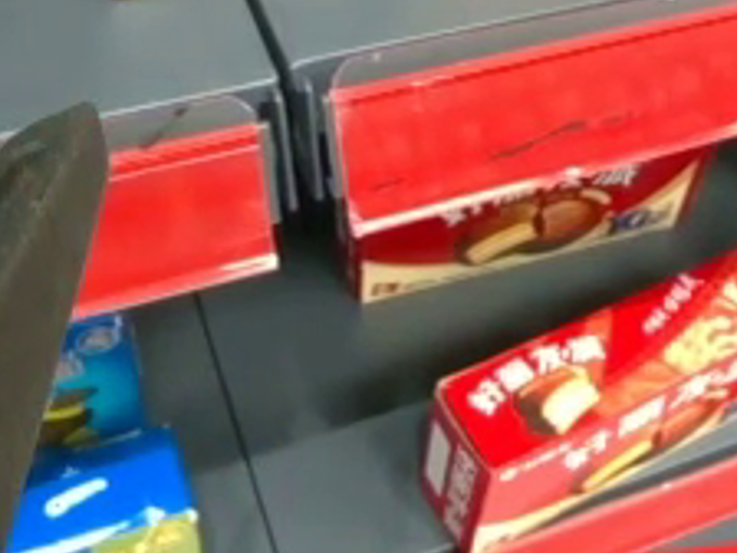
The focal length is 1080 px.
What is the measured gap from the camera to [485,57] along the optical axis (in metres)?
0.265

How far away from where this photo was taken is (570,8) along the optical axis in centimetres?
27.3

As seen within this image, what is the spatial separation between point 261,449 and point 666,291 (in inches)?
10.04

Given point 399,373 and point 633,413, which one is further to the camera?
point 399,373

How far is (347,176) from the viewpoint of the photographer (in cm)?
27.1

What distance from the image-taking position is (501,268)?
723mm

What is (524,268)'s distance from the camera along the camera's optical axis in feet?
2.381

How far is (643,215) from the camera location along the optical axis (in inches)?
28.66

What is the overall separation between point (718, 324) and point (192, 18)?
15.38 inches

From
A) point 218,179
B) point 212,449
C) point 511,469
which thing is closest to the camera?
point 218,179

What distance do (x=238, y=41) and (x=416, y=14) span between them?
1.78 inches

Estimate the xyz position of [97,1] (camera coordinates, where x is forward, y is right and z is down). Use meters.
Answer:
(0.275, -0.069, -0.071)

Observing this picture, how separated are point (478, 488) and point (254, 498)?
0.485ft

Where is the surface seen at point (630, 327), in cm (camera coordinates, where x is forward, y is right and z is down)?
(56.9, 14.0, 2.7)

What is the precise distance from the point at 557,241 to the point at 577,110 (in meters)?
0.445

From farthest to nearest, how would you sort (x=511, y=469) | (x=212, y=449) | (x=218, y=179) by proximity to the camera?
1. (x=212, y=449)
2. (x=511, y=469)
3. (x=218, y=179)

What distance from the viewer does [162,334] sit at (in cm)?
69.5

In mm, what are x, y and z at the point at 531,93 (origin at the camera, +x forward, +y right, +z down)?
(272, 42, -47)

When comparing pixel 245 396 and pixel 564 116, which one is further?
pixel 245 396

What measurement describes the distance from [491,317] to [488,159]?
43.1cm

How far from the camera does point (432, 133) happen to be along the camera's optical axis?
271 millimetres

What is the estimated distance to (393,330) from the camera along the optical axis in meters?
0.698

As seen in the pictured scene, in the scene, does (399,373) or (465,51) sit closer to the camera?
(465,51)
